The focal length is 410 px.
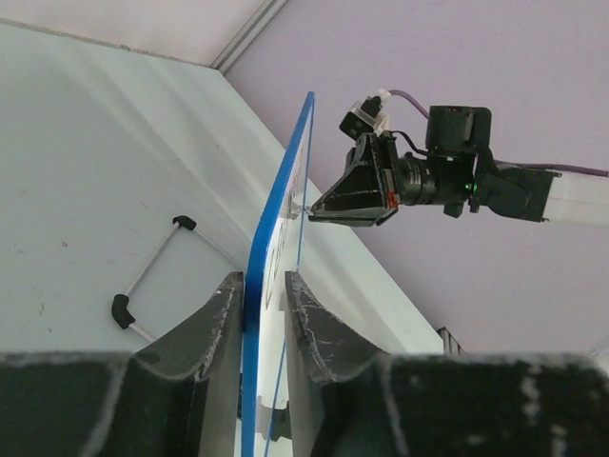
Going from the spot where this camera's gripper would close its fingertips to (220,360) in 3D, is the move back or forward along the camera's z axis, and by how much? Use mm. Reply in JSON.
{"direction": "back", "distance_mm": 75}

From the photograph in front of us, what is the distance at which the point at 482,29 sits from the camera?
28.60 inches

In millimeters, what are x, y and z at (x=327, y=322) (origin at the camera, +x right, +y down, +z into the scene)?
(5, 22, 96)

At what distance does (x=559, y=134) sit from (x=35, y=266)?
2.632 ft

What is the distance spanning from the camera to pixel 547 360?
3.7cm

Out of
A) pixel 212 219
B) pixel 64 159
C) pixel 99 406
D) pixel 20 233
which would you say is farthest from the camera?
pixel 212 219

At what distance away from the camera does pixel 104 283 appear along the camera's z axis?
0.965 feet

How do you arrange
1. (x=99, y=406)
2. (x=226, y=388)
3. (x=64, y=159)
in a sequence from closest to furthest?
(x=99, y=406)
(x=226, y=388)
(x=64, y=159)

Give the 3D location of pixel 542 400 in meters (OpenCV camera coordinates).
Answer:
(0.019, 0.014, 0.034)

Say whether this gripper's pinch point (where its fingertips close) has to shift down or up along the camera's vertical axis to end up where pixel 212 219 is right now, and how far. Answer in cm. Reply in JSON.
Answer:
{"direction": "up", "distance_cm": 3.0}

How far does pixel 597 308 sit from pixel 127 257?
837mm

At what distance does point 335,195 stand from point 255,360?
1.163ft

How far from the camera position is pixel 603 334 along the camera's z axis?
2.634 feet

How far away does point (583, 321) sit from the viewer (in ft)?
2.647

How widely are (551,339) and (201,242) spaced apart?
743 mm

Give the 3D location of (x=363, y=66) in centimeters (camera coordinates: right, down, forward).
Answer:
(11.0, -30.9, 78.9)

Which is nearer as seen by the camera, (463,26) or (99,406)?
(99,406)

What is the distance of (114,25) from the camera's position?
52.4 cm

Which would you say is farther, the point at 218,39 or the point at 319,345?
the point at 218,39

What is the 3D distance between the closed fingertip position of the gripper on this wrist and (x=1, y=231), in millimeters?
216

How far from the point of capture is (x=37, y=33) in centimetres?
41.9

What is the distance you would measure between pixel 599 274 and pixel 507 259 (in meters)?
0.149

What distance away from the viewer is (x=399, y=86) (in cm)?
78.2

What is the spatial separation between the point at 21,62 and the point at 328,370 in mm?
452

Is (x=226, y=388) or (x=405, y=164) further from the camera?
(x=405, y=164)

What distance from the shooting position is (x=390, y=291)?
2.530 feet

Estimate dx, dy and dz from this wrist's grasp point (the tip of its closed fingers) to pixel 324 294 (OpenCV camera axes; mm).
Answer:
(40, 71, 415)
